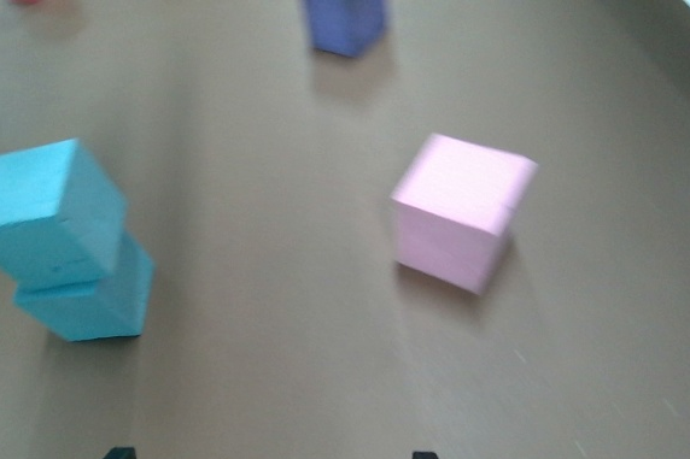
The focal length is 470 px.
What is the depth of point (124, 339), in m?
0.336
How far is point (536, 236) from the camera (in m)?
0.313
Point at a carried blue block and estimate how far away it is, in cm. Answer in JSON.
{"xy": [345, 27], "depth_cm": 43.0}
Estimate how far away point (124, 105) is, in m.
0.486
